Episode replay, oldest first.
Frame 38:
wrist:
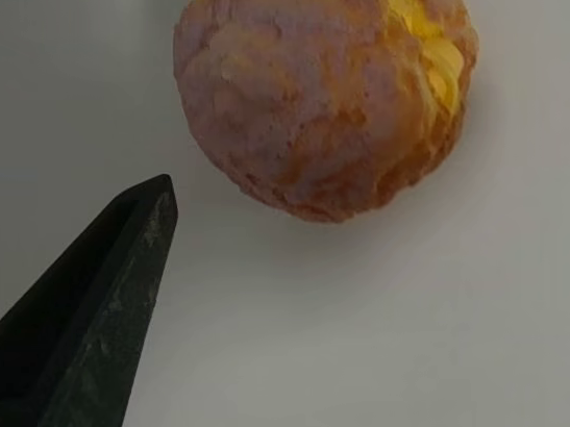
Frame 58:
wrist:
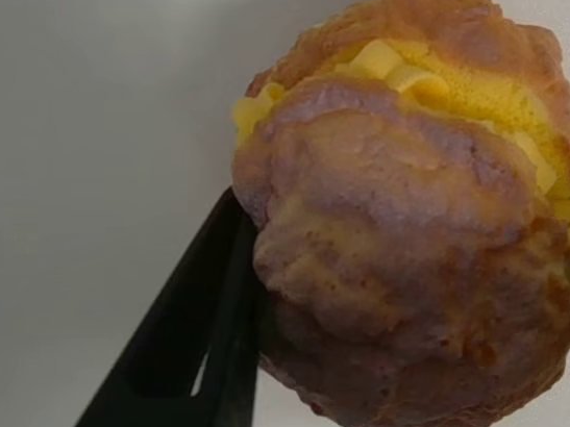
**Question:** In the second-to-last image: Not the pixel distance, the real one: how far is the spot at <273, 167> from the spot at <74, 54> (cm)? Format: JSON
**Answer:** {"value_cm": 10.3}

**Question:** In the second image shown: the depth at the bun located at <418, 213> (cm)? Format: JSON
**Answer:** {"value_cm": 8.5}

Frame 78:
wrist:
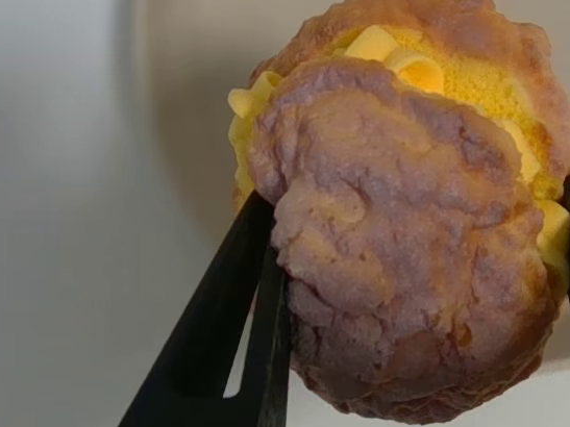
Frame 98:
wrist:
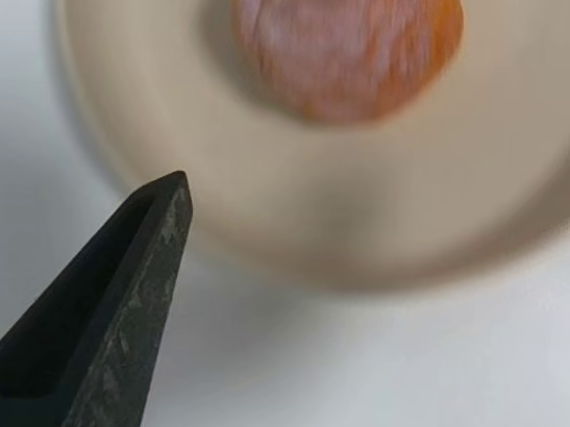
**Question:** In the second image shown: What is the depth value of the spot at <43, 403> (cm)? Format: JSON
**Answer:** {"value_cm": 18.6}

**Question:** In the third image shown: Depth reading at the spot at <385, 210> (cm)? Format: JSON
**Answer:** {"value_cm": 9.6}

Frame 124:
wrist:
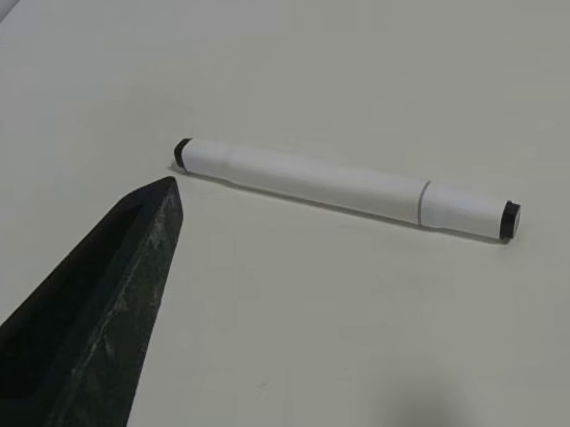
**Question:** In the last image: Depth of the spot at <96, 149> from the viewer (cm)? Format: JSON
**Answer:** {"value_cm": 35.3}

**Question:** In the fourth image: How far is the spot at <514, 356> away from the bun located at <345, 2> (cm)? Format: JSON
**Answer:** {"value_cm": 13.8}

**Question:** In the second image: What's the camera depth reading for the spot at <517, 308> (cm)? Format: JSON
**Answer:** {"value_cm": 9.1}

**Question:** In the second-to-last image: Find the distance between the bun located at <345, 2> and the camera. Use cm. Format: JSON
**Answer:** {"value_cm": 21.0}

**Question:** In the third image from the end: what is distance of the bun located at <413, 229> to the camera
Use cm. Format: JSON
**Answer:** {"value_cm": 9.5}

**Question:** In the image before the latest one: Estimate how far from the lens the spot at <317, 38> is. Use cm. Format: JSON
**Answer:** {"value_cm": 21.4}

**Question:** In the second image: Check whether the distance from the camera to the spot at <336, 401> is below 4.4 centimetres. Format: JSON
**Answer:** {"value": false}

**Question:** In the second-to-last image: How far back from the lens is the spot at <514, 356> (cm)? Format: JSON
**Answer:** {"value_cm": 23.9}

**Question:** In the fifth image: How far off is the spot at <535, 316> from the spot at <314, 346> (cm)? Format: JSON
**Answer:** {"value_cm": 8.1}

